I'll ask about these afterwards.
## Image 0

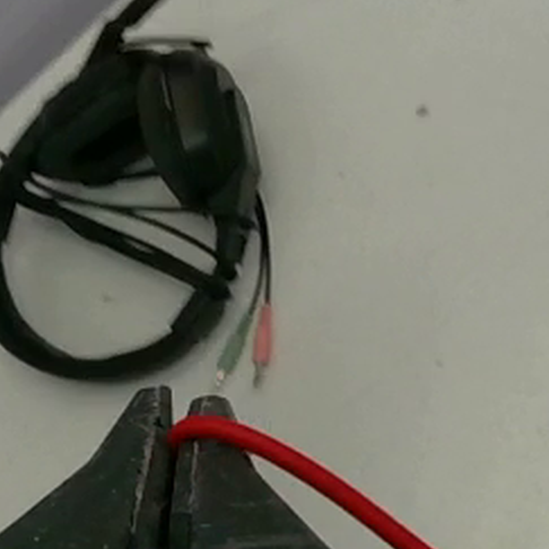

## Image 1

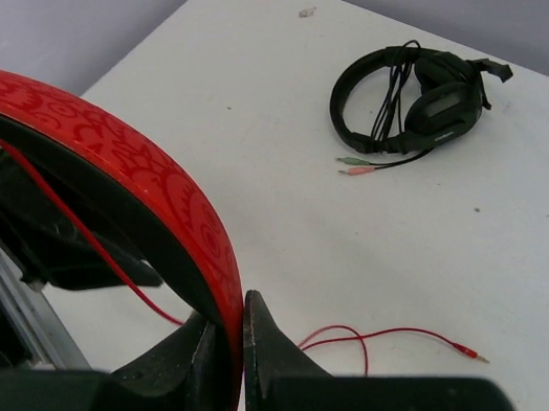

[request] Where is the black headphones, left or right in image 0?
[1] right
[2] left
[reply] [2]
